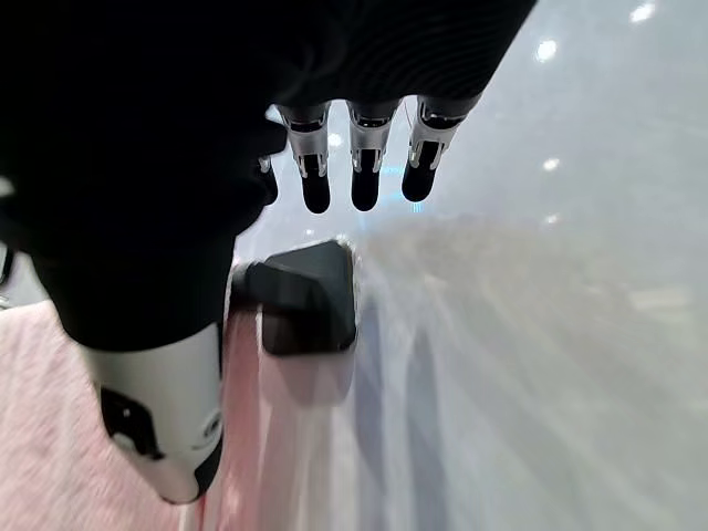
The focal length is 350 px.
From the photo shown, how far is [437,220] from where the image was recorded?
0.231 meters

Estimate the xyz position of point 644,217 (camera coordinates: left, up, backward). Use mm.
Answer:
(-154, 32, -173)

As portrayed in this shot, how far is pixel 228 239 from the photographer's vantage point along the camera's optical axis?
0.063 m

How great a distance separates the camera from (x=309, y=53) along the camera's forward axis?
60 millimetres

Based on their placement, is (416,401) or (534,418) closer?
(534,418)

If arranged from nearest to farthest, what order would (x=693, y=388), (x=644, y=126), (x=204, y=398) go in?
1. (x=204, y=398)
2. (x=693, y=388)
3. (x=644, y=126)

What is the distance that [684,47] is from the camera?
181mm

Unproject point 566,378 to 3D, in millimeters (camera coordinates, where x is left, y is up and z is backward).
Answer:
(-115, -49, -174)

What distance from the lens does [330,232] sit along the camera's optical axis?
0.274m

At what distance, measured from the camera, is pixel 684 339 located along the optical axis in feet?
0.506

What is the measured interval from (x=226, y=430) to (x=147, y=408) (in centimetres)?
15.2

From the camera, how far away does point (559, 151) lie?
0.202 metres

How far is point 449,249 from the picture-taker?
0.222 m

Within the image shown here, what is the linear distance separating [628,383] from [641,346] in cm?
1.8

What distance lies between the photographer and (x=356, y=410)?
224 mm

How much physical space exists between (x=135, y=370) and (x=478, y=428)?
179mm

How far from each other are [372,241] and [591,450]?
0.168 metres

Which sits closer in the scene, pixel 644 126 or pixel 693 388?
pixel 693 388

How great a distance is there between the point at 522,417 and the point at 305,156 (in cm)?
17.0

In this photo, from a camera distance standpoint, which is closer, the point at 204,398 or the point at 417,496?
the point at 204,398

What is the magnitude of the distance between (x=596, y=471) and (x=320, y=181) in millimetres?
189

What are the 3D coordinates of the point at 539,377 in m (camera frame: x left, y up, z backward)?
(-0.105, -0.050, -0.180)

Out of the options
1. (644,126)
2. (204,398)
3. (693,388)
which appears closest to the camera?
(204,398)
